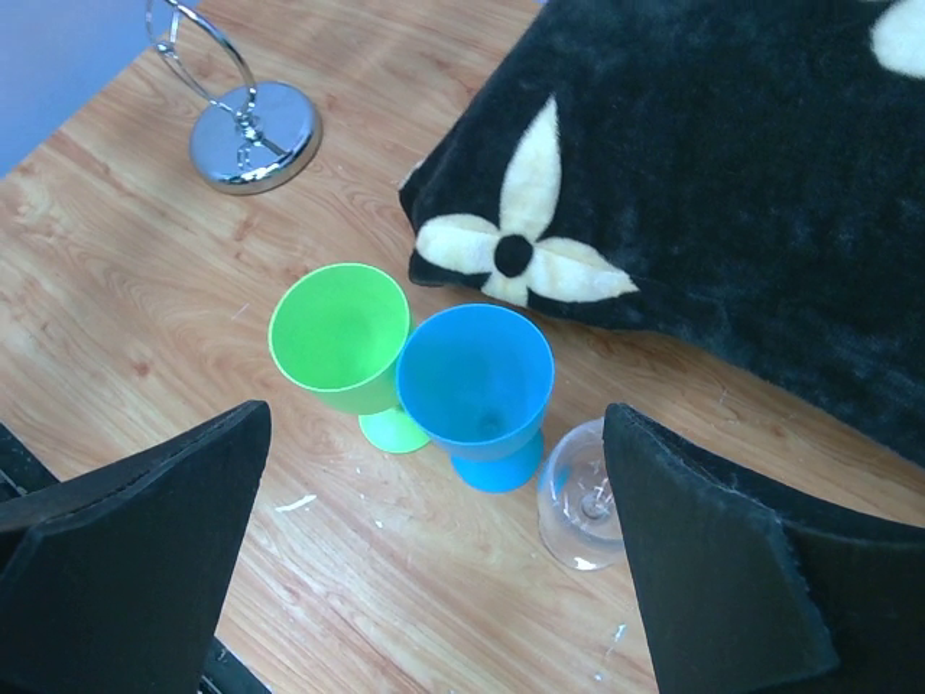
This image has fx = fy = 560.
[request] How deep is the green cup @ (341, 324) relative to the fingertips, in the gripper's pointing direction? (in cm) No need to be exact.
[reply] The green cup @ (341, 324) is 17 centimetres ahead.
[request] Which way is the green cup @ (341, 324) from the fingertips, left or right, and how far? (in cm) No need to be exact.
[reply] About 7 centimetres to the left, I think.
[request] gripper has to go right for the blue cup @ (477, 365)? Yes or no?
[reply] yes
